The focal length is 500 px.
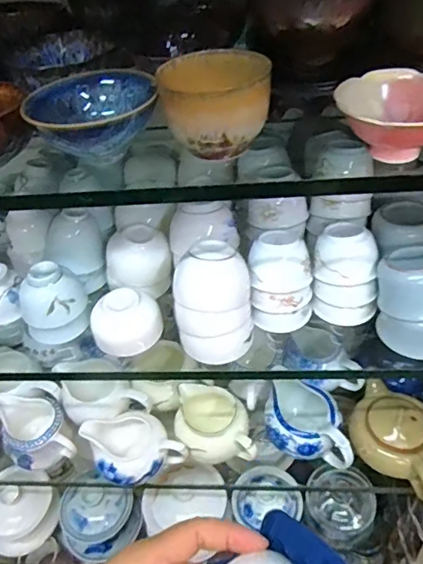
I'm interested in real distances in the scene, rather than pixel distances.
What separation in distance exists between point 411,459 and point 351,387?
100mm

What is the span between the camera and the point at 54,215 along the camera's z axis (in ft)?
1.58

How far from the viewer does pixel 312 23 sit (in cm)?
29.4

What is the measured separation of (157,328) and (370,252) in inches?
7.49

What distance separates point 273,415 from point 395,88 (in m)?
0.36

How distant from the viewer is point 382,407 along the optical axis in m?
0.56

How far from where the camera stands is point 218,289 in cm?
40.8

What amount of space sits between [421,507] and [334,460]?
0.11m

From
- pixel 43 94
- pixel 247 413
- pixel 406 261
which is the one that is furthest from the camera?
pixel 247 413

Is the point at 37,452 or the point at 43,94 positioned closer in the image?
the point at 43,94

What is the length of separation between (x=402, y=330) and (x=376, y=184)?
159 millimetres

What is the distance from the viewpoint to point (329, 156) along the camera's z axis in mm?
431

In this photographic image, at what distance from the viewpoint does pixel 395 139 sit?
0.28 metres

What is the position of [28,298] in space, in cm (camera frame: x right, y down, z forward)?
(-16.0, 1.4, 43.8)

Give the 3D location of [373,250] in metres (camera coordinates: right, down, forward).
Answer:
(0.132, -0.026, 0.410)

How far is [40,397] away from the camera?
591 mm

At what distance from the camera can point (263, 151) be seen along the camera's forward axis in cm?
47.4

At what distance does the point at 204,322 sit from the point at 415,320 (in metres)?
0.17

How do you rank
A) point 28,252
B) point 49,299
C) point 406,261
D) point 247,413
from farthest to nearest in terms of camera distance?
point 247,413
point 28,252
point 49,299
point 406,261

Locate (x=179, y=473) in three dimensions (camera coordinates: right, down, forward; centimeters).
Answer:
(-4.1, 24.5, 65.8)

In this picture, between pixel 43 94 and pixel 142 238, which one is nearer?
pixel 43 94

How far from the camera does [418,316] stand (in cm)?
39.9

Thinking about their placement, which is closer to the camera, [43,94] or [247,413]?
[43,94]
